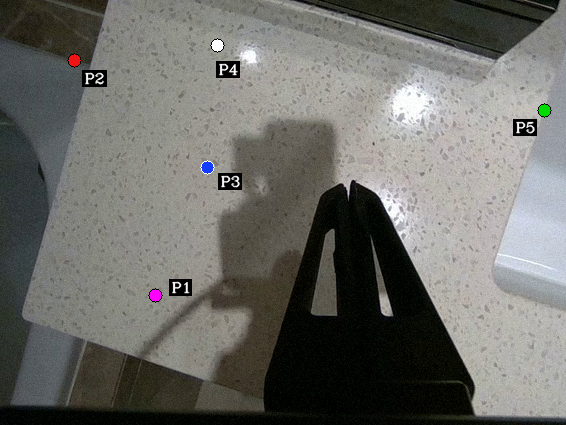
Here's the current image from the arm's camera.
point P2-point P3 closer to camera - Point P3.
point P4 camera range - 274 mm.
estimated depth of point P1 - 289 mm.
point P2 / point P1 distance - 412 mm.
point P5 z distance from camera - 251 mm.
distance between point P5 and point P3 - 239 mm.
